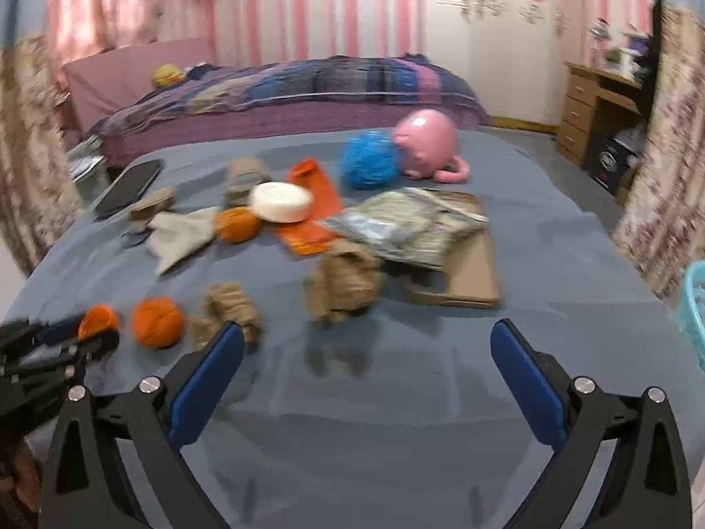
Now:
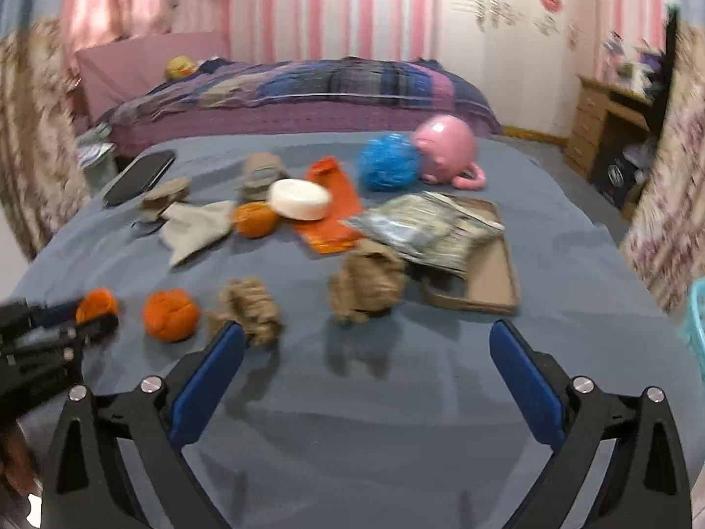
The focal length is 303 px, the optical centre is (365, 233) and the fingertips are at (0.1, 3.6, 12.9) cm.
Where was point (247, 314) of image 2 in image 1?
[225, 319]
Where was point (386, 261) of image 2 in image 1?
[359, 260]
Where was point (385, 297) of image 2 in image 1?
[359, 296]
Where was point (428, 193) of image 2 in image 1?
[409, 189]
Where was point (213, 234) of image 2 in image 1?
[196, 241]
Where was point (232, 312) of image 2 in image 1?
[213, 317]
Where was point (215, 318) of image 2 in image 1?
[200, 323]
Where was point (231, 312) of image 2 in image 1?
[212, 317]
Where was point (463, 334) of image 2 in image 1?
[444, 330]
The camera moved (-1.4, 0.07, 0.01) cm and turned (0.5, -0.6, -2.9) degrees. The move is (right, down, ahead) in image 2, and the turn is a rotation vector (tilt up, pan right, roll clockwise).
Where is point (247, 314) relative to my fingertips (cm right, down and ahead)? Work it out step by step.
Same point in image 1: (225, 319)
Lens distortion: too large to triangulate
Depth by eye ≈ 15.3 cm
Right of the camera ≈ -6.5 cm
Down from the camera ≈ 4.5 cm
From the fingertips = (right, down, depth) - fingertips = (-6.5, 4.5, 15.3) - (0.1, 3.6, 12.9) = (-6.6, 0.9, 2.4) cm
Between the fingers? no
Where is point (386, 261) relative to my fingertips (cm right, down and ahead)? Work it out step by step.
Same point in image 1: (359, 260)
Lens distortion: small
Corrected for the turn = (359, 260) rotated by (-0.5, 0.6, 2.9) degrees = (361, 262)
Disparity in x = 361 - 386 = -25 px
Pixels from centre = 361 - 365 = -4 px
Depth = (focal length · move right - pixels from centre · move ahead) / disparity = (303 · (-1.4) - (-4) · 0.01) / (-25) = (-424.2 - (-0.04)) / (-25) = -424.16 / (-25) = 17.0 cm
Right of the camera = (x - centre x) · depth / focal length = (386 - 365) · 17.0 / 303 = 1.2 cm
Down from the camera = (y - centre y) · depth / focal length = (261 - 233) · 17.0 / 303 = 1.6 cm
From the fingertips = (right, down, depth) - fingertips = (1.2, 1.6, 17.0) - (0.1, 3.6, 12.9) = (1.1, -2.0, 4.1) cm
Between the fingers? no
